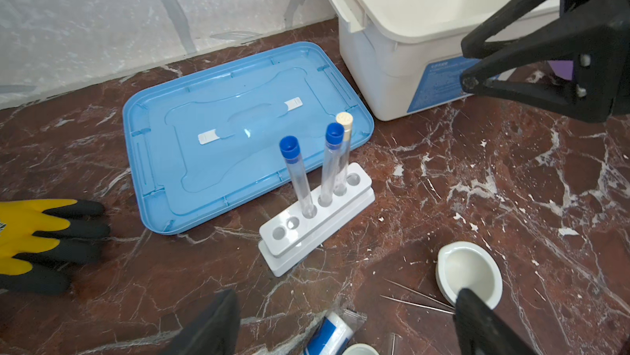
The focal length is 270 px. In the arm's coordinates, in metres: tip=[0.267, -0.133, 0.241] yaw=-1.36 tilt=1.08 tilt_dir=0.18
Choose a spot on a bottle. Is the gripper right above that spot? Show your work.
Bottle: pixel (326, 344)
Going straight down, the gripper lands at: (333, 337)
Error right in the picture ≈ -0.006 m
Error up in the picture ≈ -0.005 m
Picture right, in the arm's axes = (cos(yaw), sin(yaw)) = (cos(-1.36), sin(-1.36)) = (0.209, -0.978)
Picture up, in the arm's axes = (-sin(yaw), cos(yaw)) = (0.978, 0.209)
Move = error right × picture right + error up × picture up = -0.006 × (0.209, -0.978) + (-0.005) × (0.978, 0.209) = (-0.006, 0.005) m
Goal = tip + move = (0.267, -0.133) + (-0.006, 0.005) = (0.261, -0.128) m
Distance to move = √((-0.006)² + 0.005²) = 0.008 m
Lined up (within 0.02 m)? 0.008 < 0.02, so yes
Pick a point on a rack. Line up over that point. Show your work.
Rack: pixel (294, 246)
Going straight down, the gripper lands at: (333, 337)
Error right in the picture ≈ -0.045 m
Error up in the picture ≈ 0.079 m
Picture right, in the arm's axes = (cos(yaw), sin(yaw)) = (cos(-1.36), sin(-1.36)) = (0.209, -0.978)
Picture up, in the arm's axes = (-sin(yaw), cos(yaw)) = (0.978, 0.209)
Move = error right × picture right + error up × picture up = -0.045 × (0.209, -0.978) + 0.079 × (0.978, 0.209) = (0.068, 0.061) m
Goal = tip + move = (0.267, -0.133) + (0.068, 0.061) = (0.335, -0.072) m
Distance to move = √(0.068² + 0.061²) = 0.091 m
Already lined up (within 0.02 m)? 0.091 ≥ 0.02, so no
